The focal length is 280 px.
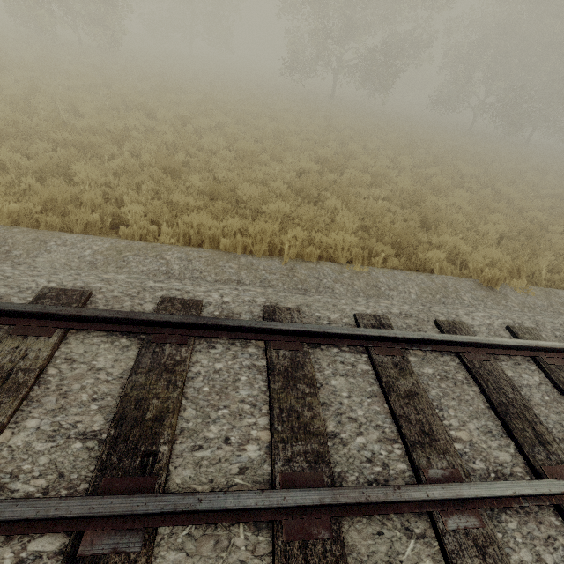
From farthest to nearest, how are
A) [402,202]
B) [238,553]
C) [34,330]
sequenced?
[402,202]
[34,330]
[238,553]

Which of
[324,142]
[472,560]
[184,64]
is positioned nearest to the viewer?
[472,560]

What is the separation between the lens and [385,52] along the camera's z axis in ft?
74.2

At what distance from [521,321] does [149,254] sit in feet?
19.2

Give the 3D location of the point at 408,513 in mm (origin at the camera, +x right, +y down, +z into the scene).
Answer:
(971, 1777, 2166)

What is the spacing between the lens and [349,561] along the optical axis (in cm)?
189

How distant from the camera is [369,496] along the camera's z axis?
2.00 meters

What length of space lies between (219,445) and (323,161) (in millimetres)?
10680

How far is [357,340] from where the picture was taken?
333 cm

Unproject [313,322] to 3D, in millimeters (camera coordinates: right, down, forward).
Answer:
(395, 507, 3562)

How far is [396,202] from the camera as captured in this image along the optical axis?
333 inches

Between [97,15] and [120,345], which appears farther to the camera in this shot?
[97,15]

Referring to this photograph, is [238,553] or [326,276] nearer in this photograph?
[238,553]

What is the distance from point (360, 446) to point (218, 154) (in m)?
8.41

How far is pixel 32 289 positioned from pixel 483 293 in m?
6.78

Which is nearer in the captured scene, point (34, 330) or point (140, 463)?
point (140, 463)

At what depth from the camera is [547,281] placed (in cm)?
668

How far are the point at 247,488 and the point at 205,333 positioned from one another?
1.45 meters

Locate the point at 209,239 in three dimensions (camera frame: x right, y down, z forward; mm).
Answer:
(-1300, -764, 5043)

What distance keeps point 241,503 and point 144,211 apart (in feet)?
17.0

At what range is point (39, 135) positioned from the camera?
761cm

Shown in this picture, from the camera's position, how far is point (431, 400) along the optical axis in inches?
118

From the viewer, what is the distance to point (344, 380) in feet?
9.77
